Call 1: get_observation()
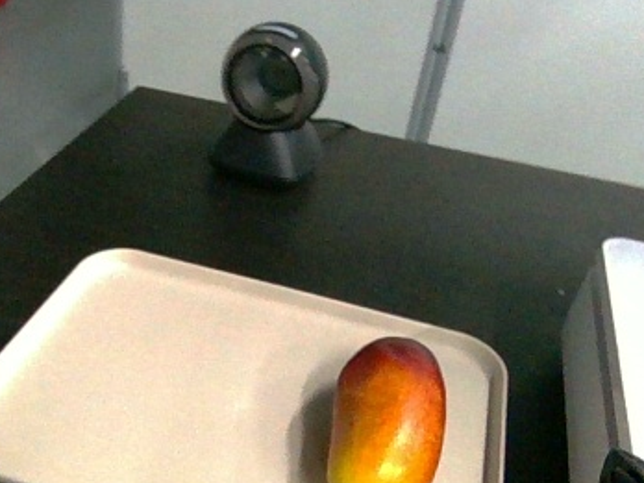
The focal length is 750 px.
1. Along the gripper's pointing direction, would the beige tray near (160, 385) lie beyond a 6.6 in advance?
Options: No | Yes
Yes
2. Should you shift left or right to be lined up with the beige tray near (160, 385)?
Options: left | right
left
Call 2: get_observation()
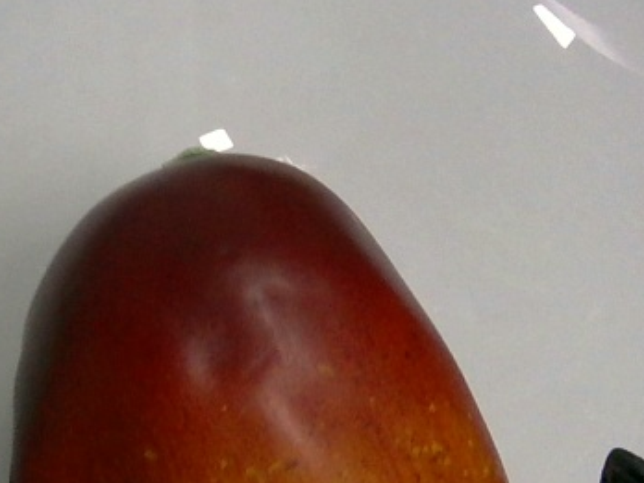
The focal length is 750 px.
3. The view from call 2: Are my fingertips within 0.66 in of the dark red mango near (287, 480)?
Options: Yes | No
No
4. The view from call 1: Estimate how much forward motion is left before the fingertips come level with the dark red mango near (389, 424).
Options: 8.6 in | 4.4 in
8.6 in
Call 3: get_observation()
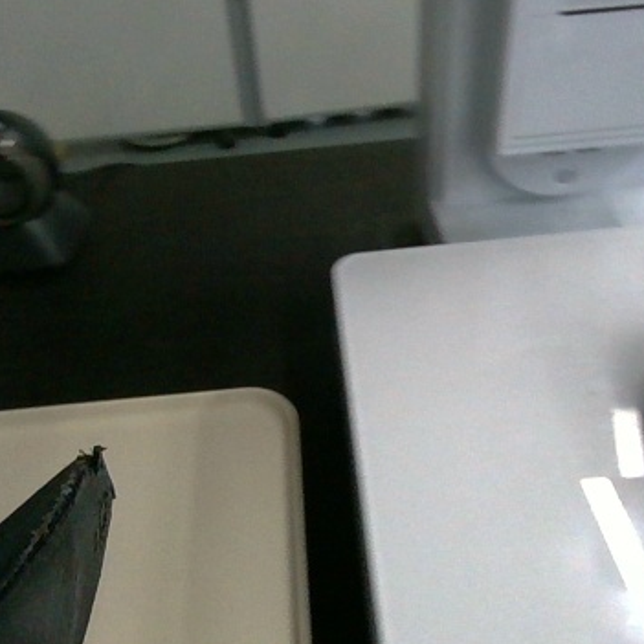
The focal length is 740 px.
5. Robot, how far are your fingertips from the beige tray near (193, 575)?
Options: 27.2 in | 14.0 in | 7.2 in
14.0 in
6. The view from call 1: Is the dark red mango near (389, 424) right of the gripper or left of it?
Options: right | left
right
